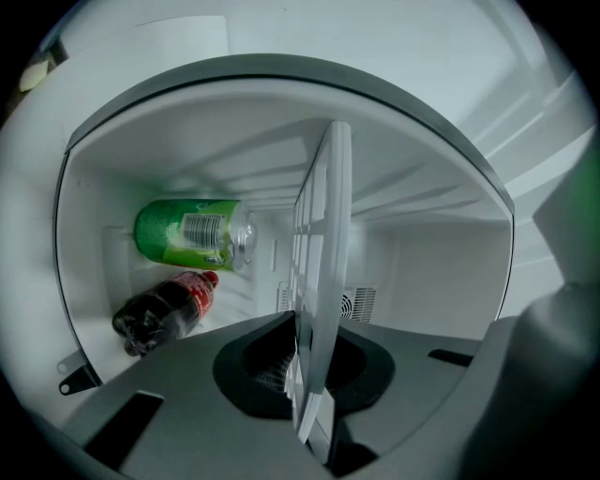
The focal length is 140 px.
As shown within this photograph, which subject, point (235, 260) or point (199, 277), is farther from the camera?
point (199, 277)

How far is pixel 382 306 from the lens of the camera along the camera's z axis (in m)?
0.266

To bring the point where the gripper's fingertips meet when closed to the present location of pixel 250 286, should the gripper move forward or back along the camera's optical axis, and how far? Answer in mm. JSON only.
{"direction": "forward", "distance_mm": 127}

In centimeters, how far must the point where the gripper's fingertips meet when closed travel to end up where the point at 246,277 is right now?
16.0

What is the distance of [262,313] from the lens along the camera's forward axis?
0.797ft

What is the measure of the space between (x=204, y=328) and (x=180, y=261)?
218 mm

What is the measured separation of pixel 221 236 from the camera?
3.60 inches

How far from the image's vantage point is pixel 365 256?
25.4 cm

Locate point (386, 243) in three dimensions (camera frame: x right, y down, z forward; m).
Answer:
(0.176, 0.003, 0.259)

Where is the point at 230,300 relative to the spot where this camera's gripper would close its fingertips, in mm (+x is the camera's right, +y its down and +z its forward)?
(-133, 53, 122)

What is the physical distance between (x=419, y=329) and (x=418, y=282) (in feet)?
0.270

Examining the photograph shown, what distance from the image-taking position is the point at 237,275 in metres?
0.232

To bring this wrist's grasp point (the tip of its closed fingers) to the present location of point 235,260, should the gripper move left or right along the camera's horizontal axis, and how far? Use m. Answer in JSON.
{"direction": "left", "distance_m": 0.056}

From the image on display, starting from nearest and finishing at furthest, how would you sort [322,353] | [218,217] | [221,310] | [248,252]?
[322,353], [218,217], [248,252], [221,310]

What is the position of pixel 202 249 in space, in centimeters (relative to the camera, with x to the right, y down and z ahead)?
(-6.9, 0.6, 8.9)

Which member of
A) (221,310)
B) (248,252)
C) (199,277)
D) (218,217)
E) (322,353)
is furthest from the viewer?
(221,310)

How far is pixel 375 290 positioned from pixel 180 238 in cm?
31.7

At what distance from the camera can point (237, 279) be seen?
0.762 ft

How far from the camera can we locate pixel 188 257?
0.297 ft

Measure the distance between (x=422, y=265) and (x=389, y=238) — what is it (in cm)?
8.4

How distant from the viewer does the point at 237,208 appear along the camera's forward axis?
9.9 cm

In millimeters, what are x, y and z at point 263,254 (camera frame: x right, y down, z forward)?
(-60, 22, 236)

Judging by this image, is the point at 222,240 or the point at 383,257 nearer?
the point at 222,240

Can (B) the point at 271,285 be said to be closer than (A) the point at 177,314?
No

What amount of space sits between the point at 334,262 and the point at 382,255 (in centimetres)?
25.3

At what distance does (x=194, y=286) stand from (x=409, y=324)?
1.119 feet

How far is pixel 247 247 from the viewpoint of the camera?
0.108 m
